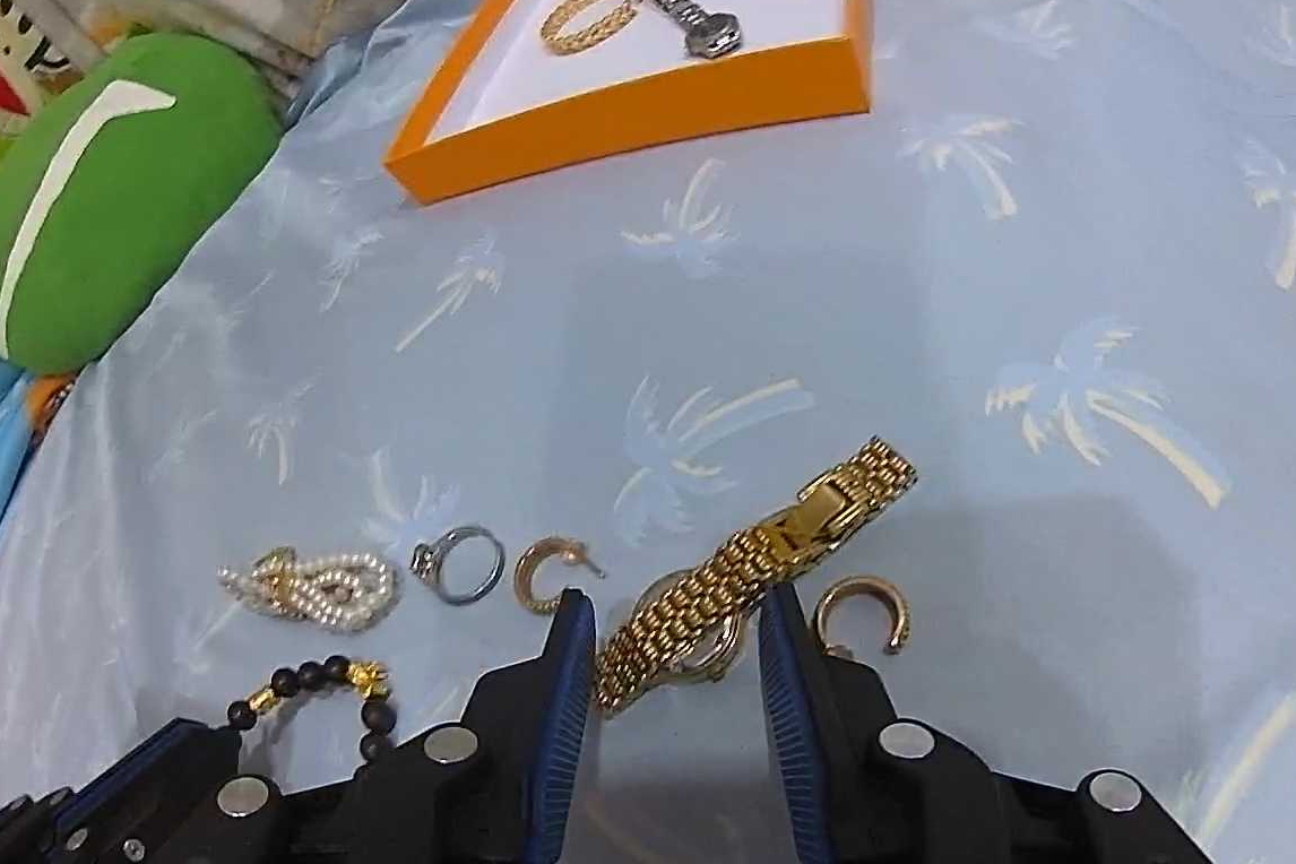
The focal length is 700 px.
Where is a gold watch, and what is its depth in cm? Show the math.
Pixel: (746, 573)
Opposite edges: (606, 712), (880, 438)
Span in the image = sqrt((880 - 606)^2 + (712 - 438)^2) = 387 px
Actual span: about 7.6 cm
Depth = focal length * actual span / span in the image = 700 * 7.6 / 387 = 13.7 cm
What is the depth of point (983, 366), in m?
0.14
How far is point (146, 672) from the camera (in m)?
0.19
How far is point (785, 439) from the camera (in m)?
0.15
